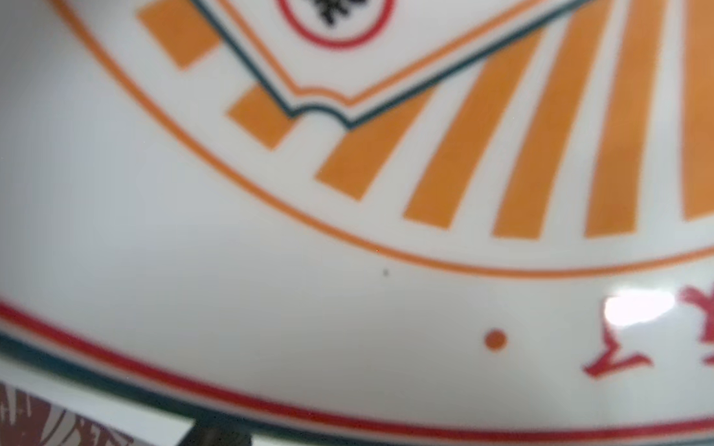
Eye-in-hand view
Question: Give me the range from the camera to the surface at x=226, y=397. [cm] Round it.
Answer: 8 cm

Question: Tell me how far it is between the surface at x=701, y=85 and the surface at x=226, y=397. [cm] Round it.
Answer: 9 cm

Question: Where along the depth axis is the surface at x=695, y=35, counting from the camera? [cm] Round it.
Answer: 5 cm

